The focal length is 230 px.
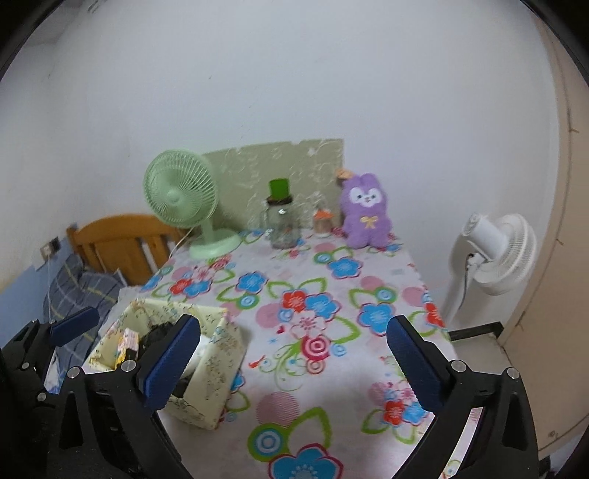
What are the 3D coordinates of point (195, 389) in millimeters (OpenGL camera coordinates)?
(-107, -150, -199)

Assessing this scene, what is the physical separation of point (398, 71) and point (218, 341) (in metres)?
0.800

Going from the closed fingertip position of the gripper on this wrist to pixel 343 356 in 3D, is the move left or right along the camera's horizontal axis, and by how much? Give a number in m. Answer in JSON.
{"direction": "right", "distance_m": 0.078}

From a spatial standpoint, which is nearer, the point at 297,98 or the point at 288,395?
the point at 288,395

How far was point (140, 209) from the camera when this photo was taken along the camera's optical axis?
78.7 centimetres

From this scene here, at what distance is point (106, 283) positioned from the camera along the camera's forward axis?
0.813m

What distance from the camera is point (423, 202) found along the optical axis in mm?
662

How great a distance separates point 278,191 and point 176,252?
0.405 metres

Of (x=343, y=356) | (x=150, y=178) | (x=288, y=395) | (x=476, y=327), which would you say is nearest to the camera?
(x=288, y=395)

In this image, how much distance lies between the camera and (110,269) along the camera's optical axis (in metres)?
0.951

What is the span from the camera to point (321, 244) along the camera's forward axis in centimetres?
64.0

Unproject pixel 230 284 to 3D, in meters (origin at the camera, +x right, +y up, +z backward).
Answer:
(-0.148, -0.075, -0.522)

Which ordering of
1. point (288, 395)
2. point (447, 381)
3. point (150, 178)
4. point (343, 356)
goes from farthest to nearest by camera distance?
point (150, 178)
point (343, 356)
point (288, 395)
point (447, 381)

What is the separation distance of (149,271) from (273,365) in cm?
89.1

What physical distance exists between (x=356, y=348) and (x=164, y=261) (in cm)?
84.9

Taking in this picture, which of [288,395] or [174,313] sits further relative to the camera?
[174,313]

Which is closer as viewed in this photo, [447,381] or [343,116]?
[447,381]

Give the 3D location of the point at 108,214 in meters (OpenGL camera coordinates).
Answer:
(-0.892, 0.185, -0.814)

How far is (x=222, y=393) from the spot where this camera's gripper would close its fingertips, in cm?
21.9

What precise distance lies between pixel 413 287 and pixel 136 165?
100.8 centimetres

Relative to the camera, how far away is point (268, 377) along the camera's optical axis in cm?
30.3

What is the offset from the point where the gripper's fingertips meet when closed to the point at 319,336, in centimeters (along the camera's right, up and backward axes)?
(4.4, -10.6, -23.4)

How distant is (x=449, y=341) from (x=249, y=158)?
70.8cm

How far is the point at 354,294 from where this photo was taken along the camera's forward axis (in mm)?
449

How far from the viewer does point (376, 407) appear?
238 mm

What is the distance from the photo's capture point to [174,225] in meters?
0.570

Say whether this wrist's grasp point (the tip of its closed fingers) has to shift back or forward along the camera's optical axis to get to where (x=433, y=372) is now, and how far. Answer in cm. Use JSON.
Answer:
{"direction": "back", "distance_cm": 6.7}
